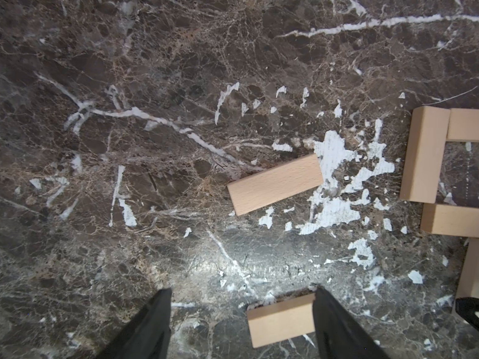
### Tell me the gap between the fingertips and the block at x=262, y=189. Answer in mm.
111 mm

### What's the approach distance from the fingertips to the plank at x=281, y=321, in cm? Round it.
6 cm

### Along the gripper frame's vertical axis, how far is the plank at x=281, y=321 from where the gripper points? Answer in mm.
Down: 120 mm

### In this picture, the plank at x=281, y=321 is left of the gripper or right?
Right

